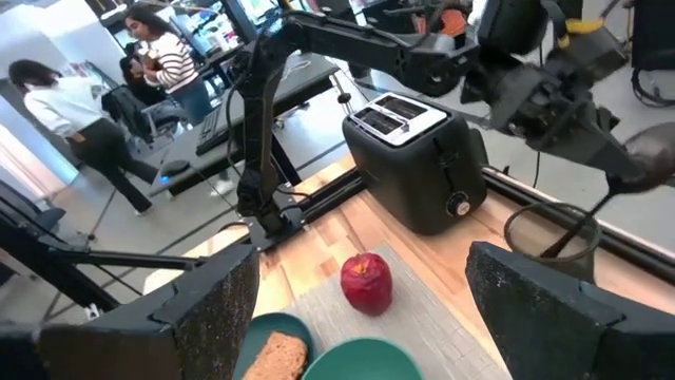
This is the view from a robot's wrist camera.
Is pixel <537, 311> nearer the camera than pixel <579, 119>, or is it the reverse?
Pixel <537, 311>.
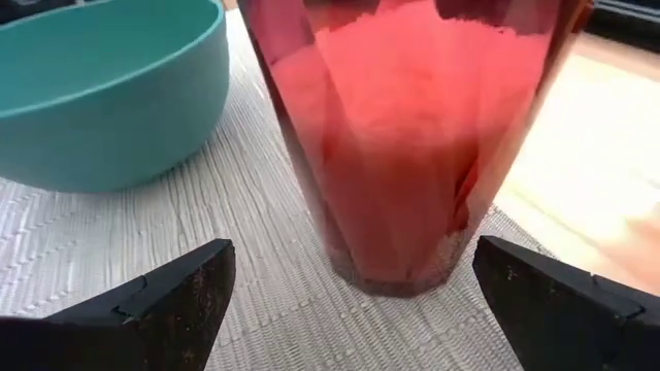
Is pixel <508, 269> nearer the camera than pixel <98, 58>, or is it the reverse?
Pixel <508, 269>.
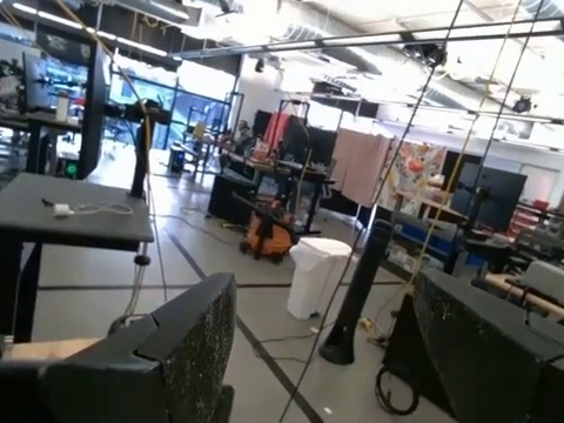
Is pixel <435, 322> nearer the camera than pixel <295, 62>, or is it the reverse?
Pixel <435, 322>.
